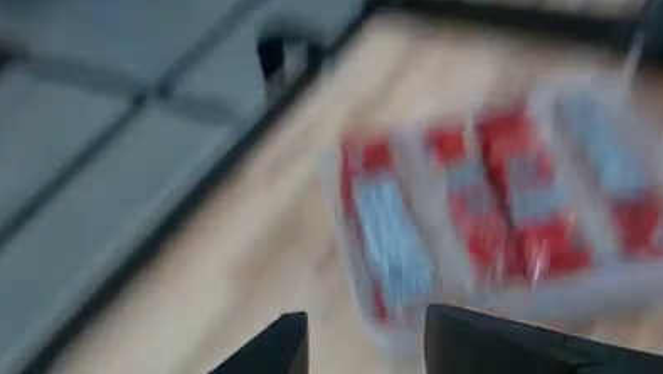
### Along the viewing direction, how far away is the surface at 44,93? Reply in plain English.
I'd estimate 2.202 m.

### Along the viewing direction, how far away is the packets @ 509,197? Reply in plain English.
I'd estimate 0.405 m.

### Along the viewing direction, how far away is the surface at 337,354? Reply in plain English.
I'd estimate 0.402 m.

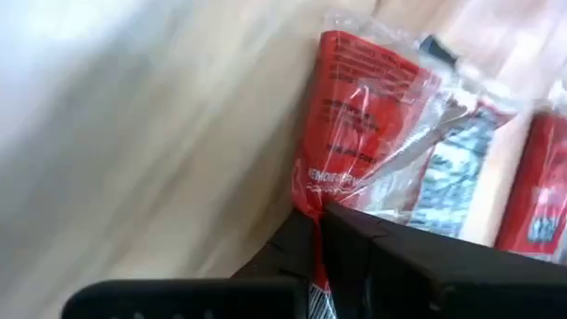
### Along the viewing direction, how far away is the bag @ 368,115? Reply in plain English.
I'd estimate 0.113 m.

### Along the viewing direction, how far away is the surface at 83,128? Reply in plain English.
I'd estimate 0.088 m.

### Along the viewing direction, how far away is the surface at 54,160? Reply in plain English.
I'd estimate 0.087 m.

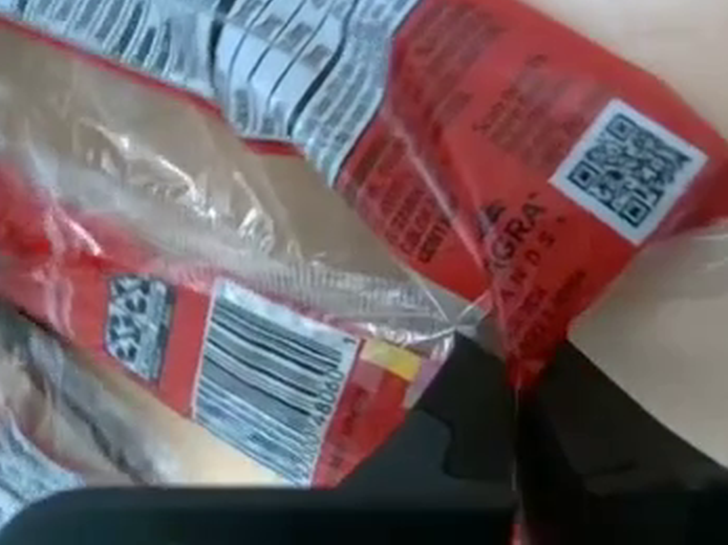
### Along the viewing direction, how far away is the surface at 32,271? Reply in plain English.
I'd estimate 0.149 m.

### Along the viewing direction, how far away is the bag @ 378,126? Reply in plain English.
I'd estimate 0.101 m.

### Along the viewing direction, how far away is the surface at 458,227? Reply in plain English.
I'd estimate 0.097 m.

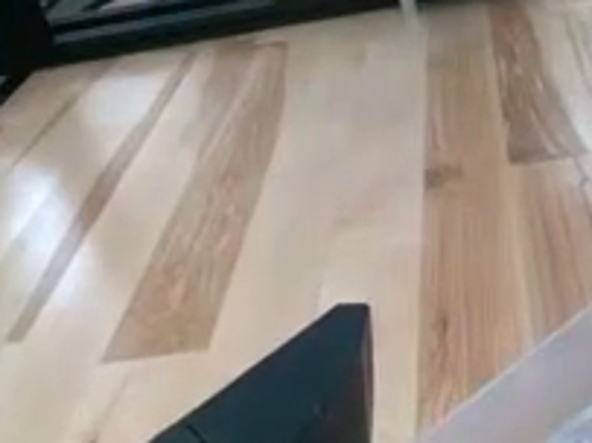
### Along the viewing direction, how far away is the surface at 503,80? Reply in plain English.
I'd estimate 0.549 m.

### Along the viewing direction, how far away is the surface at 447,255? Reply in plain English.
I'd estimate 0.403 m.

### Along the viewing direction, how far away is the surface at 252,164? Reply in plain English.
I'd estimate 0.538 m.

